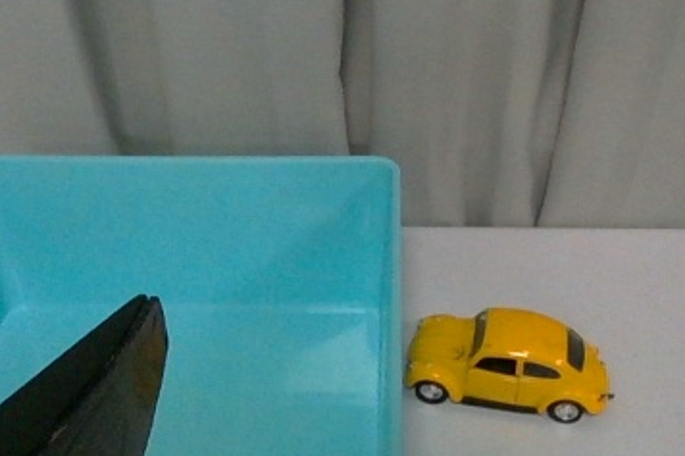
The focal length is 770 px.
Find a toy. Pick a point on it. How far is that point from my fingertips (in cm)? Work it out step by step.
Where the fingertips would meet: pixel (461, 301), depth ≈ 10.2 cm
Toy: pixel (503, 358), depth ≈ 38.6 cm
Ahead = object depth - fingertip depth = 38.6 - 10.2 = 28.4 cm
Right of the fingertips ≈ 4.6 cm
Down from the fingertips ≈ 8.9 cm
Distance = sqrt(ahead^2 + right^2 + down^2) = sqrt(28.4^2 + 4.6^2 + 8.9^2) = 30.1 cm
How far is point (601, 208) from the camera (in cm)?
52.1
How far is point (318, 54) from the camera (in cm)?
43.9
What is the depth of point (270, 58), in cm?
44.2
